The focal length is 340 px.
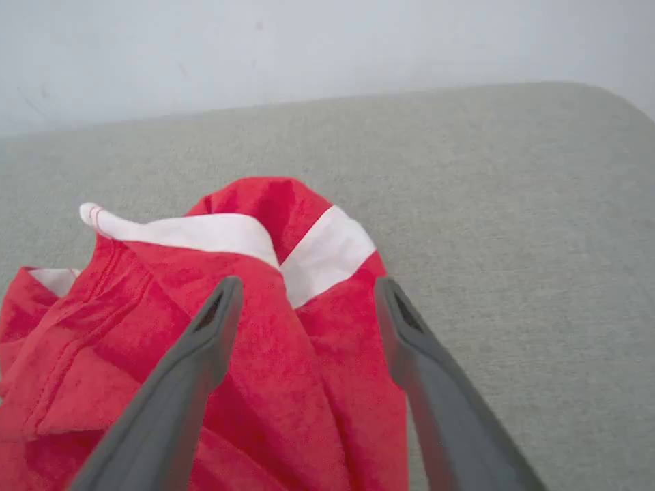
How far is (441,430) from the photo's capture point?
6.3cm

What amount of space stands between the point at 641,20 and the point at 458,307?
1.892 feet

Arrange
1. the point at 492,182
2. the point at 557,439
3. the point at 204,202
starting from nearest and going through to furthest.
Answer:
the point at 557,439
the point at 204,202
the point at 492,182

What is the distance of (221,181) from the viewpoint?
0.292 meters

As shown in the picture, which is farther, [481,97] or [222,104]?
[222,104]

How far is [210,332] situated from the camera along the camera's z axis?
82mm

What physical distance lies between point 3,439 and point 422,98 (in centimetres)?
43.4

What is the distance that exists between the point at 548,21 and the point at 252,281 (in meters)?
0.567

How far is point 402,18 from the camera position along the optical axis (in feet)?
1.488

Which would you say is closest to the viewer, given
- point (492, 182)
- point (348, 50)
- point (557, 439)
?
point (557, 439)

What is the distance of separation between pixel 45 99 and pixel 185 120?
1.046 ft

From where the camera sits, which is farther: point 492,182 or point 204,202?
point 492,182

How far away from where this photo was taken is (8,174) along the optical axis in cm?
32.3

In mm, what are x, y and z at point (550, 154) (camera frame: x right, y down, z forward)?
(201, -82, 310)

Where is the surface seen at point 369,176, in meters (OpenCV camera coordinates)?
(0.035, -0.059, 0.291)

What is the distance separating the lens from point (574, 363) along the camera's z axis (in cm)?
19.3

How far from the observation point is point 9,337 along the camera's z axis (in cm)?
16.1

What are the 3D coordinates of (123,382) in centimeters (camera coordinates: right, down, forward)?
(-8.7, 5.8, 13.7)

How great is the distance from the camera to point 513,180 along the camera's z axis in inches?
11.26

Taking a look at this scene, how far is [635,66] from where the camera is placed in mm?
529

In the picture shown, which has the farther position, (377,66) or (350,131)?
(377,66)

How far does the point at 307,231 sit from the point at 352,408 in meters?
0.098

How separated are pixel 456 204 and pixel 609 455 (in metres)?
0.174
